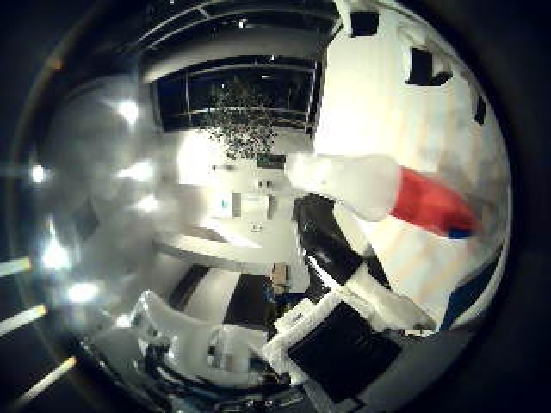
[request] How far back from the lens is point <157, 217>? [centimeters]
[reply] About 317.3 centimeters.
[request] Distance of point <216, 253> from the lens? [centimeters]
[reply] About 314.5 centimeters.
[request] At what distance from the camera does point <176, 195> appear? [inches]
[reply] About 138.7 inches.
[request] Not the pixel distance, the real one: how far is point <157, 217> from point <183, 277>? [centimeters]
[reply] About 236.8 centimeters.
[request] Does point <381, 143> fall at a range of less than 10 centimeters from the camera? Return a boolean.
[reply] False
